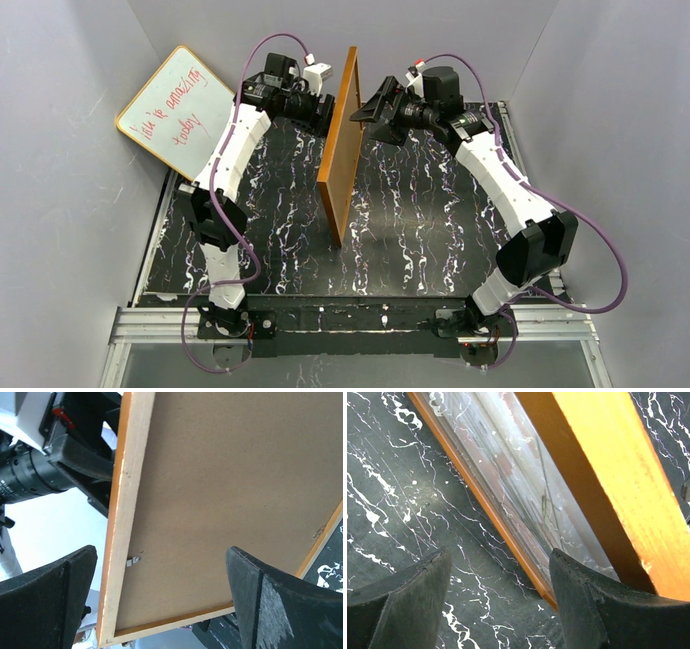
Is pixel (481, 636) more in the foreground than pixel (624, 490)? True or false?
false

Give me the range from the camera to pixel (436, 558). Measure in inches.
4.5

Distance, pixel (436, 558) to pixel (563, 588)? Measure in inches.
2.6

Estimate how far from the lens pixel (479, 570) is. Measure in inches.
15.4

